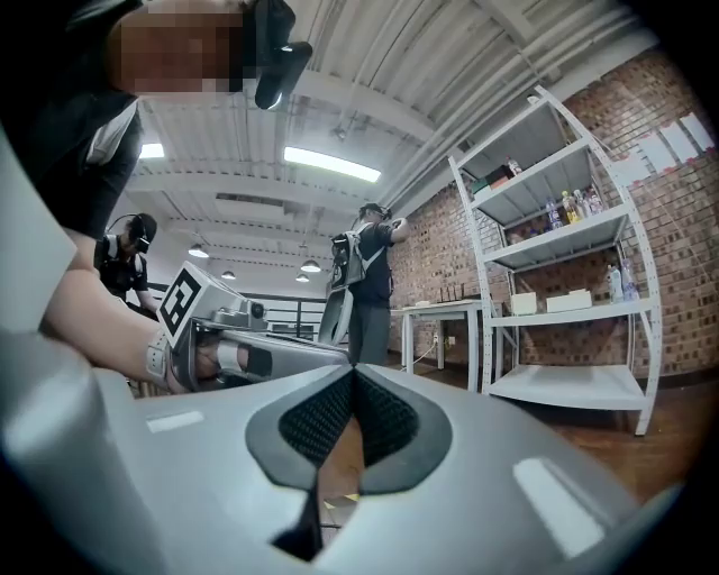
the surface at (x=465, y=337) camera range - 162.3 cm
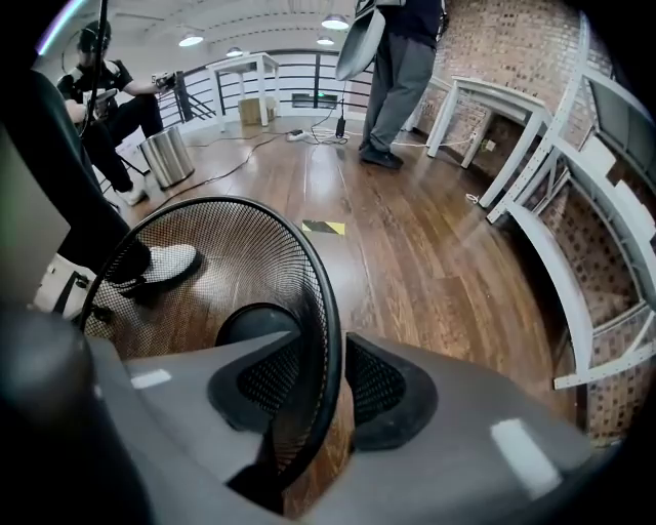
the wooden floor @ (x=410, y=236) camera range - 48.6 cm
